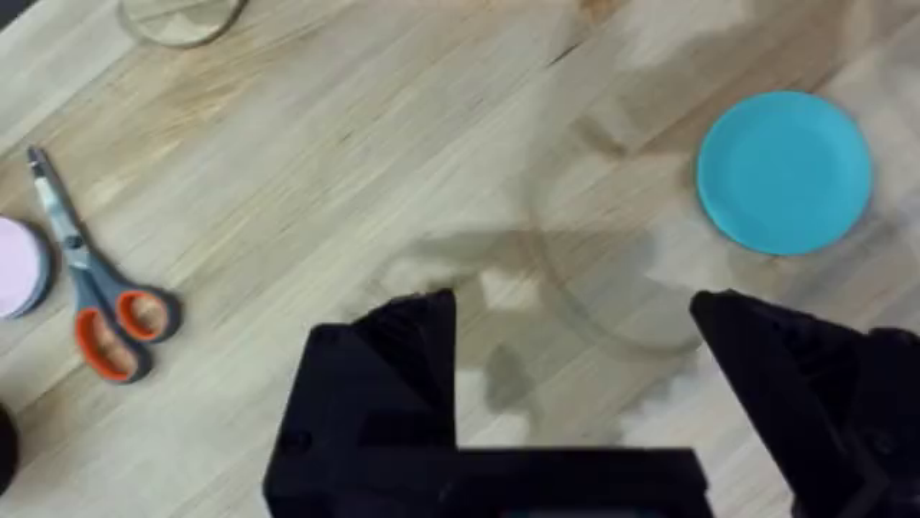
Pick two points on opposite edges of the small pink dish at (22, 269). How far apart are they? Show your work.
Actual size: about 7.1 cm
Edges: (28, 222), (28, 312)
Size in pixels = 312 - 222 = 90 px
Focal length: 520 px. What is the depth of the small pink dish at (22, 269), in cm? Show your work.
Depth = focal length * actual size / size in pixels = 520 * 7.1 / 90 = 41.0 cm
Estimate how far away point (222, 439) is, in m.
0.40
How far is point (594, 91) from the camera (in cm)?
38.8
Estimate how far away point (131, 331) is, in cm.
39.9
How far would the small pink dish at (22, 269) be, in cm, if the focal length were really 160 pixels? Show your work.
Depth = focal length * actual size / size in pixels = 160 * 7.1 / 90 = 12.6 cm
